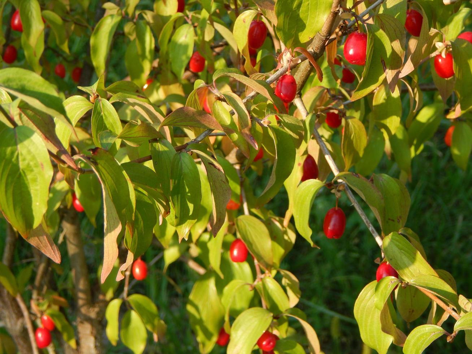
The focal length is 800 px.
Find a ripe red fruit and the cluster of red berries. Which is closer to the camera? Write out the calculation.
Ripe red fruit: pixel (356, 48), depth ≈ 40.2 cm
Cluster of red berries: pixel (44, 332), depth ≈ 65.4 cm
Depths: 40.2 < 65.4
Closer to the camera: ripe red fruit
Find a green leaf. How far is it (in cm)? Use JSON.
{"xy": [184, 194], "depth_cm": 36.6}
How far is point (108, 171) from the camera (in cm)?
33.3
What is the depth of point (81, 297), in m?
0.687
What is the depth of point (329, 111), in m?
0.502
